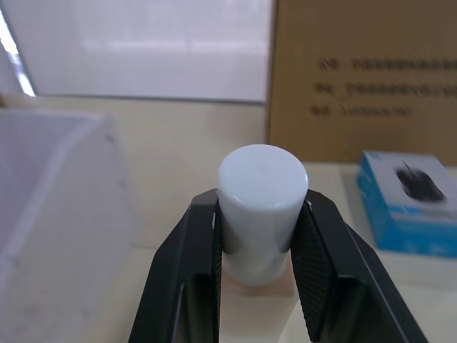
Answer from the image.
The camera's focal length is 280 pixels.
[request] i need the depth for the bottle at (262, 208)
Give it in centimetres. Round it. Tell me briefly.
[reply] The bottle at (262, 208) lies at roughly 7 cm from the camera.
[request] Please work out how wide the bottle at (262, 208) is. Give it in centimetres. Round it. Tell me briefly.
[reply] From the image, the width of the bottle at (262, 208) is estimated at 2 cm.
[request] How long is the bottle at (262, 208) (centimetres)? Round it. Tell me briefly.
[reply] The longest visible dimension of the bottle at (262, 208) is 5 cm.
